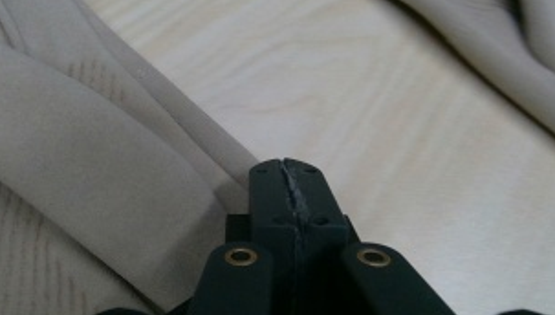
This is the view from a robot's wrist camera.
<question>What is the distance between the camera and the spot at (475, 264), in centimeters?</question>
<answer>Roughly 12.3 cm from the viewpoint.</answer>
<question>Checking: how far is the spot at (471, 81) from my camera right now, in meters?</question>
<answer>Somewhere near 0.157 m.</answer>
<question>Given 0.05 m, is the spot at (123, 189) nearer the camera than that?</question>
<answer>No</answer>
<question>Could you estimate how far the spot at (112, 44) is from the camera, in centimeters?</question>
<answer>It's 12.2 cm away.</answer>
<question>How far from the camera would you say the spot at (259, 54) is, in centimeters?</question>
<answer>The spot at (259, 54) sits about 14.4 cm away.</answer>
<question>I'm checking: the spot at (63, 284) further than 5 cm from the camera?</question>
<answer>Yes</answer>
